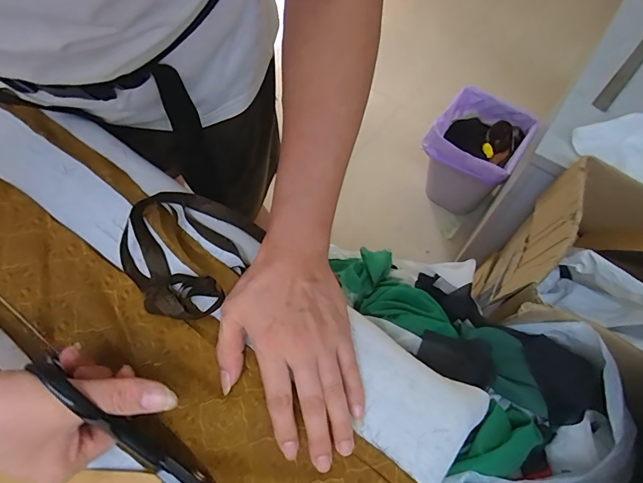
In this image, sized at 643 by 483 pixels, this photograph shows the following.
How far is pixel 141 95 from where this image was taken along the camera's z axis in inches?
15.68

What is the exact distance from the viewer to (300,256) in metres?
0.35

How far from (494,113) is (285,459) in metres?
1.15

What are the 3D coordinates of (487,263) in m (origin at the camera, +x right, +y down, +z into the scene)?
(0.368, 0.049, 0.882)

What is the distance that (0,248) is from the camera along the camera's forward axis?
1.314 ft

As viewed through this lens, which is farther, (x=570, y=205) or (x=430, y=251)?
(x=430, y=251)

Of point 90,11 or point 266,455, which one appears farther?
point 266,455

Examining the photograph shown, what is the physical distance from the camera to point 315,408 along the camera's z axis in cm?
31.2

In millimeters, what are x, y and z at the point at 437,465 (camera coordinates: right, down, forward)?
(94, 179, 323)

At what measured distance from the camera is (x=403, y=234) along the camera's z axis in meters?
1.37

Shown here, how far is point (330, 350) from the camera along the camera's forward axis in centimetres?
33.2

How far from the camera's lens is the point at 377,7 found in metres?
0.32

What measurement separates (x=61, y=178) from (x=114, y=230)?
90mm

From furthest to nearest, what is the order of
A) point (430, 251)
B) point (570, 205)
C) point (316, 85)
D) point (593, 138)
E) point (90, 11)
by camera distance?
1. point (430, 251)
2. point (593, 138)
3. point (570, 205)
4. point (316, 85)
5. point (90, 11)

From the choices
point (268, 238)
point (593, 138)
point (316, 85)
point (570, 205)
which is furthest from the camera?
point (593, 138)

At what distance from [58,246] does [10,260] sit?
0.04 metres

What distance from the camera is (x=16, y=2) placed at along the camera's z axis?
228 millimetres

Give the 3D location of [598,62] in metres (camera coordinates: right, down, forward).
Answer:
(0.528, -0.339, 0.752)

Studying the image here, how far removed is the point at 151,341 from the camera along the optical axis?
35.8cm

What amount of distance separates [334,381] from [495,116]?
3.568 ft

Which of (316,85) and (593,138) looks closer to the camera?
(316,85)

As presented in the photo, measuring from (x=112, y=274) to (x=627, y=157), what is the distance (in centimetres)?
71.0

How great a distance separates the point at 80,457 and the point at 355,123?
317mm
